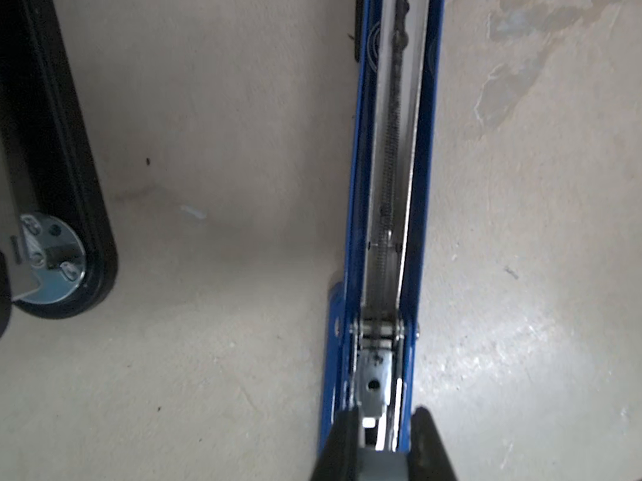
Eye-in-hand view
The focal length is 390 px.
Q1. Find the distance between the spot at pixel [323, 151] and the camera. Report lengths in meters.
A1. 0.138 meters

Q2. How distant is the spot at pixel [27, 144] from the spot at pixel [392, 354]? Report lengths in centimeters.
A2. 13.0 centimeters

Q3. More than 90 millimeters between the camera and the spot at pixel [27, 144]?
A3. yes

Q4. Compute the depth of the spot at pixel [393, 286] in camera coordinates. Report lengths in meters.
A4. 0.120 meters

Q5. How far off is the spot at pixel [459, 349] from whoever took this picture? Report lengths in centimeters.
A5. 14.9 centimeters

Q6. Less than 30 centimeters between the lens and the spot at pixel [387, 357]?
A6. yes

